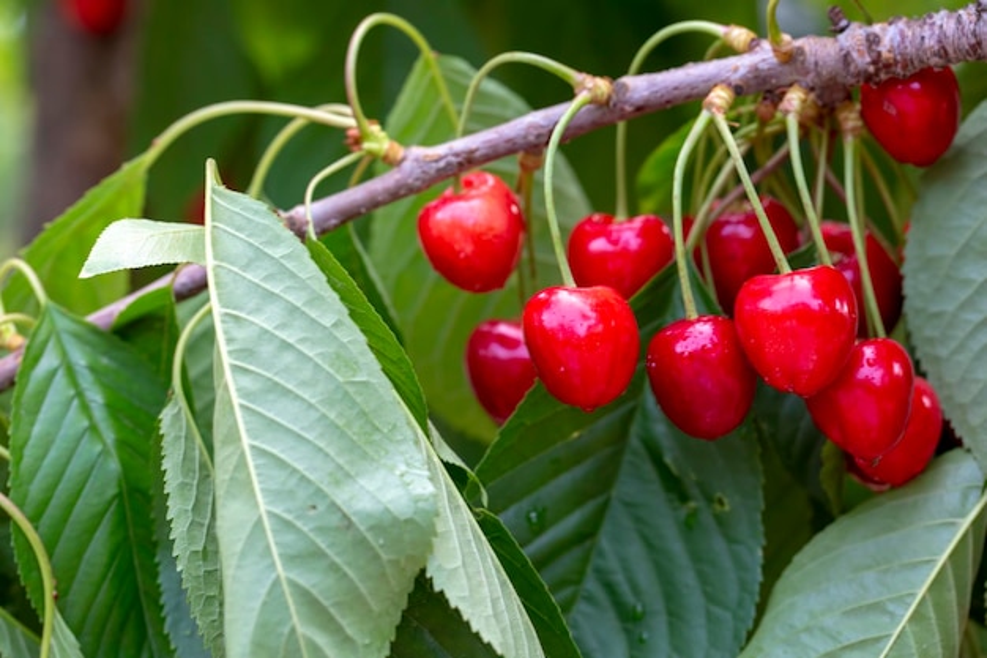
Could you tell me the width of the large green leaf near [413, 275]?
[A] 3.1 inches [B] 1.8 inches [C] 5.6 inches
[B] 1.8 inches
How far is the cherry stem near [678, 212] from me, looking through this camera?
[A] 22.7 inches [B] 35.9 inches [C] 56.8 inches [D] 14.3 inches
[D] 14.3 inches
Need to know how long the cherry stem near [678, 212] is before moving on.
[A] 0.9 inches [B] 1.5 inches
[B] 1.5 inches
